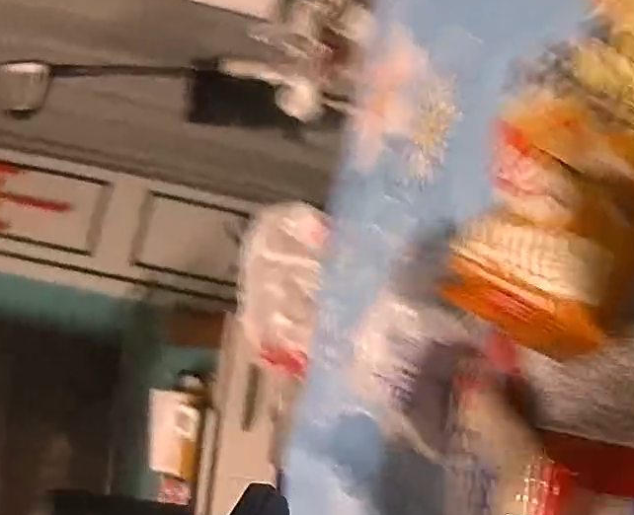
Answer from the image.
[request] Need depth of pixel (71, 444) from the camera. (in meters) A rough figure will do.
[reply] Approx. 2.13 m
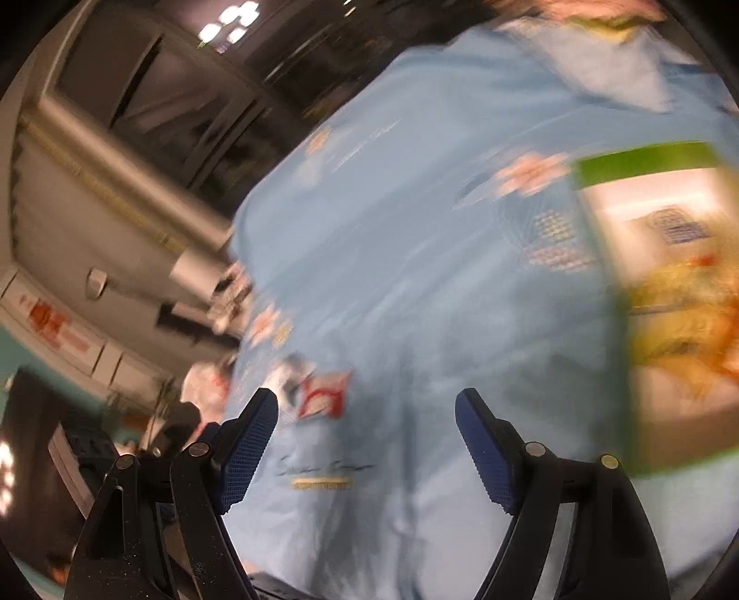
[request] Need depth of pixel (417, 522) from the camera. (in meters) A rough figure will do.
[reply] Approx. 0.19 m
